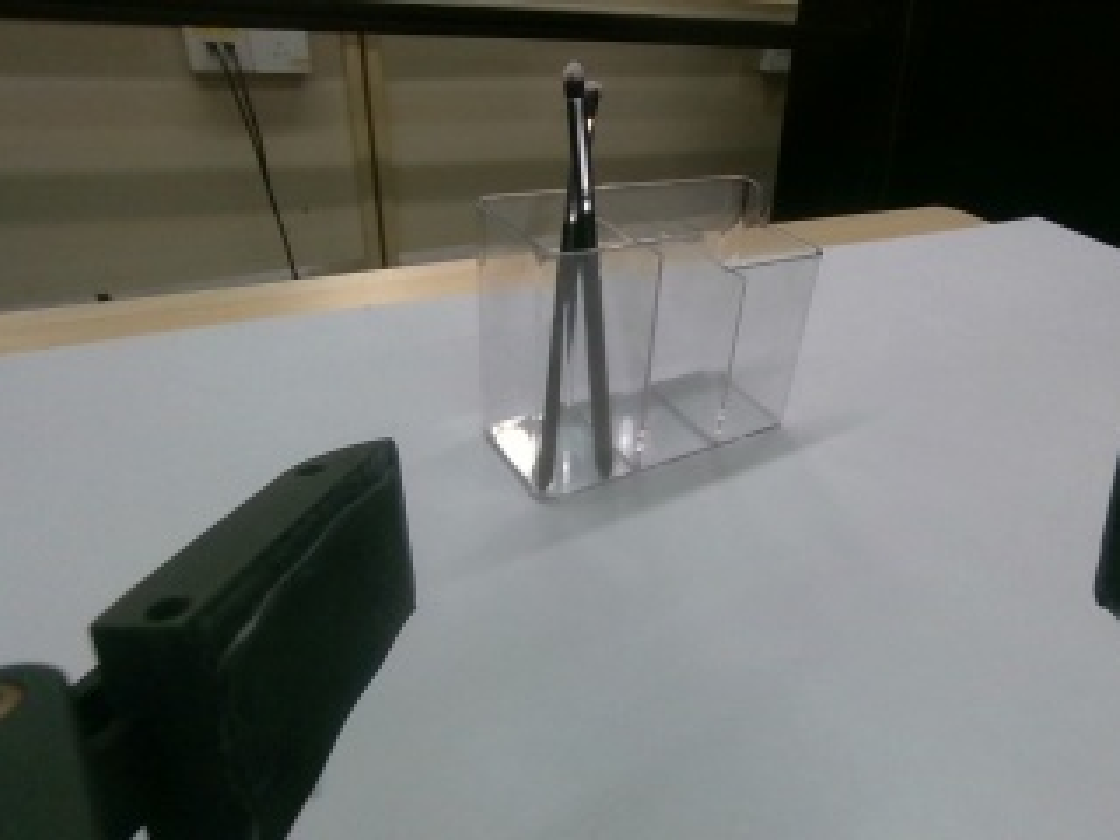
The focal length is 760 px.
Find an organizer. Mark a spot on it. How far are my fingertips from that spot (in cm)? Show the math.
Where the fingertips would meet: pixel (749, 463), depth ≈ 11.2 cm
Organizer: pixel (635, 376), depth ≈ 27.9 cm
Ahead = object depth - fingertip depth = 27.9 - 11.2 = 16.7 cm
Right of the fingertips ≈ -2.6 cm
Down from the fingertips ≈ -2.2 cm
Distance = sqrt(ahead^2 + right^2 + down^2) = sqrt(16.7^2 + (-2.6)^2 + (-2.2)^2) = 17.0 cm
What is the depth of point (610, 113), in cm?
163.5
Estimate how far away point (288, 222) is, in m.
1.34
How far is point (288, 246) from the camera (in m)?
1.36
